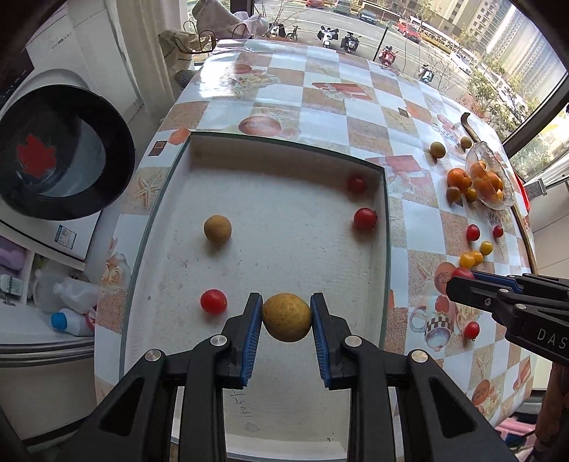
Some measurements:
Q: what is distance of the tray @ [386, 227] to the camera
(in millimeters) Reply in plain English.
A: The z-distance from the camera to the tray @ [386, 227] is 185 millimeters.
Q: is the brown fruit @ [286, 317] more distant from the lens than the spot at [225, 130]
Write 1 for yes and 0 for no.
A: 0
Q: What's the distance between the brown fruit @ [286, 317] and the tray @ [386, 227] in millimeters? Reply in plain English.
A: As the crow flies, the brown fruit @ [286, 317] to the tray @ [386, 227] is 131 millimeters.
Q: What is the depth value of the spot at [416, 99] in millimeters? Reply in plain English.
A: From the lens, the spot at [416, 99] is about 327 millimeters away.
Q: Who is nearer to the camera, the spot at [436, 91] or the spot at [227, 63]? Reply in plain English.
A: Between the spot at [436, 91] and the spot at [227, 63], the one more in the foreground is the spot at [227, 63].
